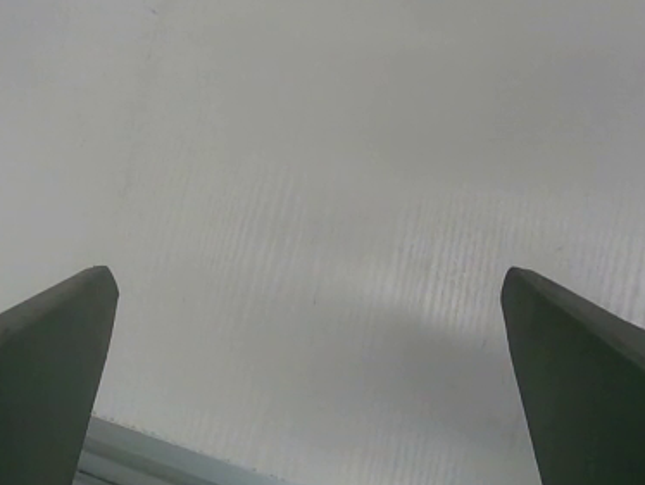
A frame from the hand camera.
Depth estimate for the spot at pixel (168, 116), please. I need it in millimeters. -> 368
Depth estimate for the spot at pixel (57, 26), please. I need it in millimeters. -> 396
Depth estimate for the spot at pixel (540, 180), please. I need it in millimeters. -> 308
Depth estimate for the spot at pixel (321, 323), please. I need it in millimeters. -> 332
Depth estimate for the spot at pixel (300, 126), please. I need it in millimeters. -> 345
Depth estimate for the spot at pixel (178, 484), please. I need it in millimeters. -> 347
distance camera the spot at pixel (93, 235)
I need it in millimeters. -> 375
